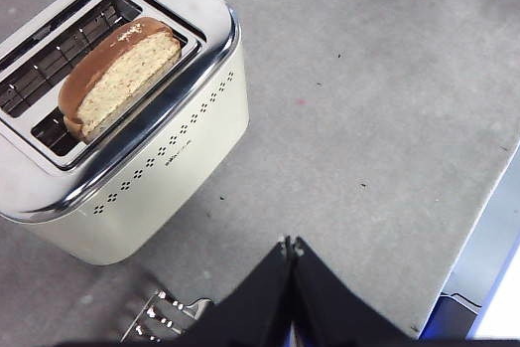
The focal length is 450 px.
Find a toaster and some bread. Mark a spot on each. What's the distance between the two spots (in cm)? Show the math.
Toaster: pixel (95, 198), depth ≈ 34.6 cm
Bread: pixel (135, 56), depth ≈ 32.1 cm
Difference in the image plane ≈ 11.0 cm
Depth difference = 34.6 - 32.1 = 2.5 cm
Straight-line distance = √(difference in the image plane² + depth difference²) = √(11.0² + 2.5²) = 11.3 cm
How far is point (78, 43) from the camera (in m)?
0.412
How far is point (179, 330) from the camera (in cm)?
45.8
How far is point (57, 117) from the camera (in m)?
0.362
